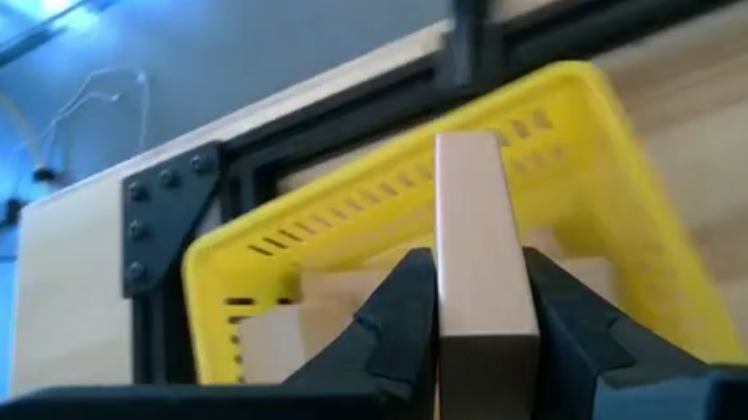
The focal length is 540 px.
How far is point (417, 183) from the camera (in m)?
0.19
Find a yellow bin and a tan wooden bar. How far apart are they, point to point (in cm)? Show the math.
Yellow bin: at (643, 205), depth ≈ 13.9 cm
Tan wooden bar: at (476, 279), depth ≈ 8.6 cm
Offset in the image plane ≈ 5.0 cm
Depth offset = 13.9 - 8.6 = 5.3 cm
Straight-line distance = √(offset in the image plane² + depth offset²) = √(5.0² + 5.3²) = 7.3 cm
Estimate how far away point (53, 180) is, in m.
1.69
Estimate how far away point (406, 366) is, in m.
0.06
